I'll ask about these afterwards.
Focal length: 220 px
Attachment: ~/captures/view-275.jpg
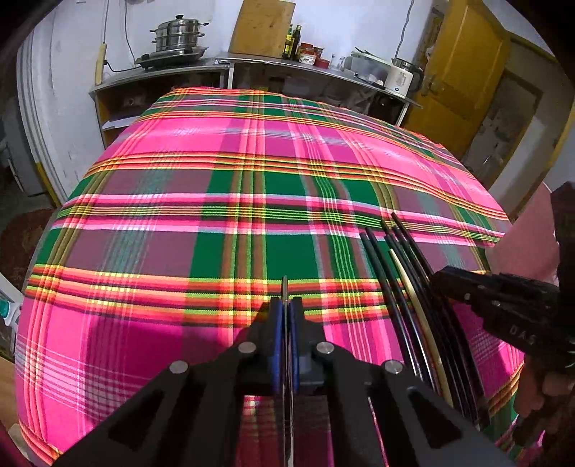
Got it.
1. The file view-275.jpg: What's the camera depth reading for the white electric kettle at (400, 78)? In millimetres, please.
Relative to the camera, the white electric kettle at (400, 78) sits at a depth of 817 millimeters.
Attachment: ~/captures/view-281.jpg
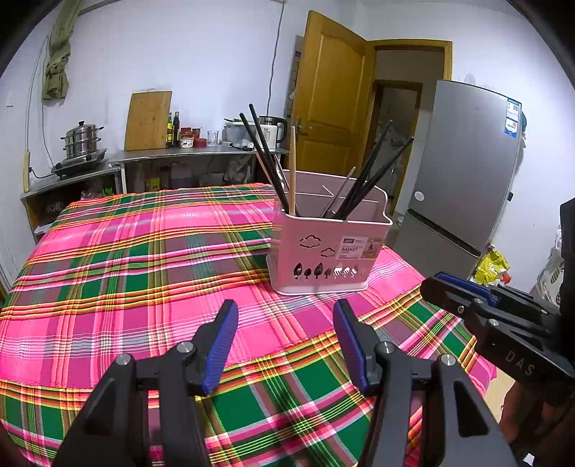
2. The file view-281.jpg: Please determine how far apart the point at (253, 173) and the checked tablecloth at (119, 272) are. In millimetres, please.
The 3D distance between the point at (253, 173) and the checked tablecloth at (119, 272) comes to 1598 millimeters.
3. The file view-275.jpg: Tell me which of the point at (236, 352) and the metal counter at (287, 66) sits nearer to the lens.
For the point at (236, 352) versus the metal counter at (287, 66), closer to the camera is the point at (236, 352).
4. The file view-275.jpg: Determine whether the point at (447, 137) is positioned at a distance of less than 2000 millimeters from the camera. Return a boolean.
true
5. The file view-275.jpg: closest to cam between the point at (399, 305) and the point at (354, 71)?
Comparing the point at (399, 305) with the point at (354, 71), the nearer to the camera is the point at (399, 305).
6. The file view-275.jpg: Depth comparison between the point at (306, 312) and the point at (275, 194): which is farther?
Of the point at (306, 312) and the point at (275, 194), the more remote from the camera is the point at (275, 194).
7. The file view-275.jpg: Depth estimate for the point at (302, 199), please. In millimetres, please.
The z-distance from the camera to the point at (302, 199) is 182 millimeters.
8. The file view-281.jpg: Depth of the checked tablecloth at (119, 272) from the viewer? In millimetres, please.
The camera's distance to the checked tablecloth at (119, 272) comes out to 256 millimeters.
